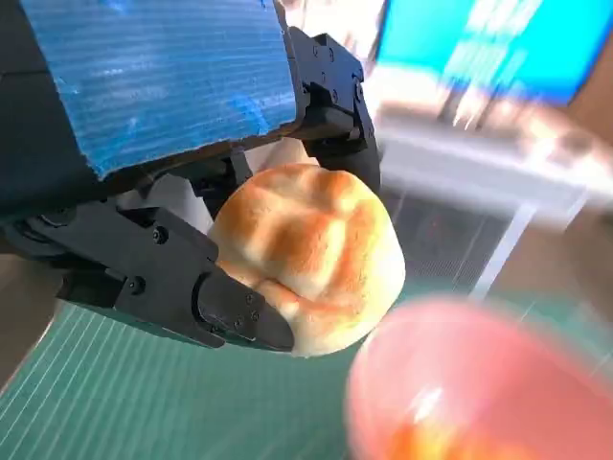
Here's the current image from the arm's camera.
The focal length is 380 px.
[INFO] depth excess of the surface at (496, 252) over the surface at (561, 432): 73.7 cm
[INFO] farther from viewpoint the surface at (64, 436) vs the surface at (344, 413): the surface at (344, 413)
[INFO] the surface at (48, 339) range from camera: 29.3 cm
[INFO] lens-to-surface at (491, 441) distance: 27.4 cm
